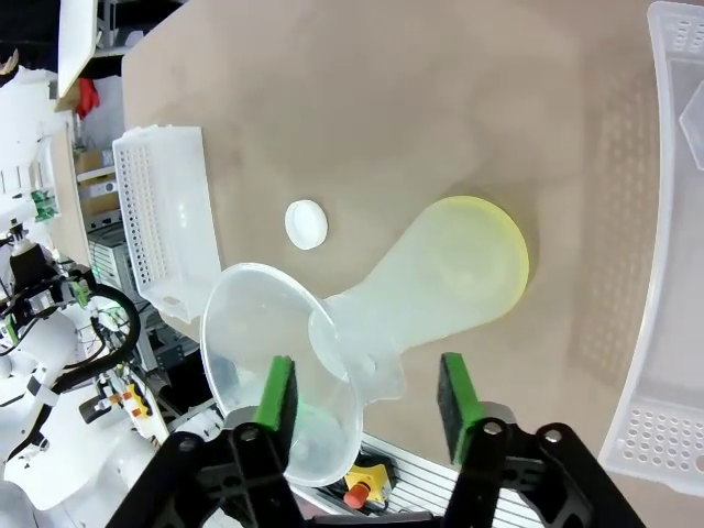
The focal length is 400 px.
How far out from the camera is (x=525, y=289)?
0.300 m

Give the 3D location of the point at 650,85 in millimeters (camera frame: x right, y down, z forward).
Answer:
(198, -123, 191)

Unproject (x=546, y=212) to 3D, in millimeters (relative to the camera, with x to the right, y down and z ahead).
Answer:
(143, -43, 271)

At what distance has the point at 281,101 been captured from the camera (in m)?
0.405

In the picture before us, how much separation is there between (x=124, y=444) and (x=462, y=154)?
772mm

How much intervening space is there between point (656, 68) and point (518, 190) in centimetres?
14.9

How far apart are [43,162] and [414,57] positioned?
6.878 ft

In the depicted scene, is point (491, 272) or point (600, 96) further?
point (491, 272)

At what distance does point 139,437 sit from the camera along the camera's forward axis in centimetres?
69.5

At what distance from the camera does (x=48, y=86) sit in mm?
2862

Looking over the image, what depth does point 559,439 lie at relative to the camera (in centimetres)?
9.0

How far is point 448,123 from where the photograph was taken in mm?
298

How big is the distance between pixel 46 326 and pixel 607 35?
0.759m

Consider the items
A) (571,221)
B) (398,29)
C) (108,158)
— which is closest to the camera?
(571,221)

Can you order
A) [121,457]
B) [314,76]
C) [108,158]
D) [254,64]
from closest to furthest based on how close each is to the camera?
[314,76] → [254,64] → [121,457] → [108,158]

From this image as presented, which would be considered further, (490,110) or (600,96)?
(490,110)

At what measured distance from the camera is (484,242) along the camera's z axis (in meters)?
0.285

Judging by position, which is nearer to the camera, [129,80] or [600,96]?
[600,96]

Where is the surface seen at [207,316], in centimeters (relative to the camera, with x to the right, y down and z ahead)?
(-6.9, 2.2, 17.7)

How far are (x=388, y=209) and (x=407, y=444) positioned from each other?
10.88 inches

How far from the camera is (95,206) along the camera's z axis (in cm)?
254.2

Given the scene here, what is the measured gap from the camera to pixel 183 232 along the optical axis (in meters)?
0.527

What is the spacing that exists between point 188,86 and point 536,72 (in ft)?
1.574
